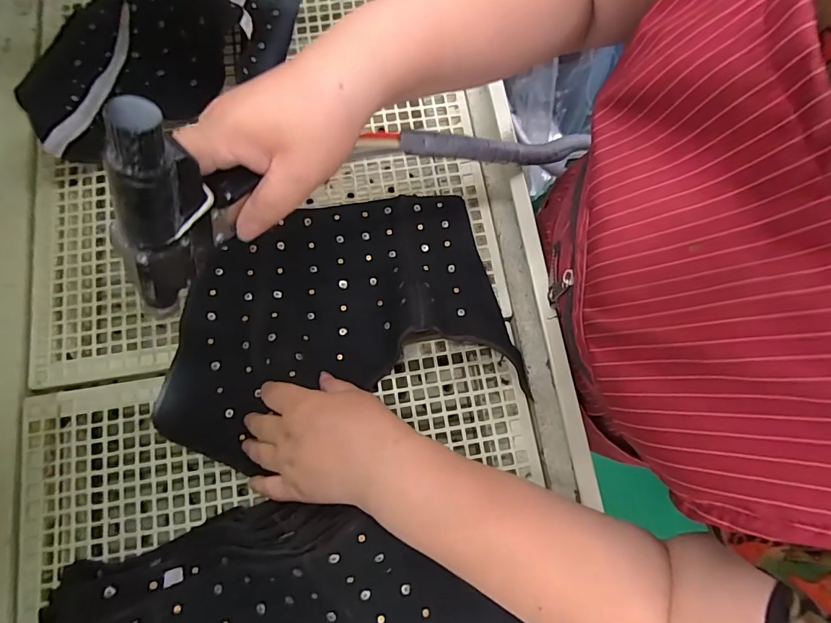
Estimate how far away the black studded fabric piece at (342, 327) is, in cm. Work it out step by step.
Edges: (152, 413), (500, 308)
Actual span: about 33.5 cm
Apparent span = sqrt((500 - 152)^2 + (413 - 308)^2) = 363 px
Focal length: about 440 px
Distance = focal length * actual span / apparent span = 440 * 33.5 / 363 = 40.6 cm
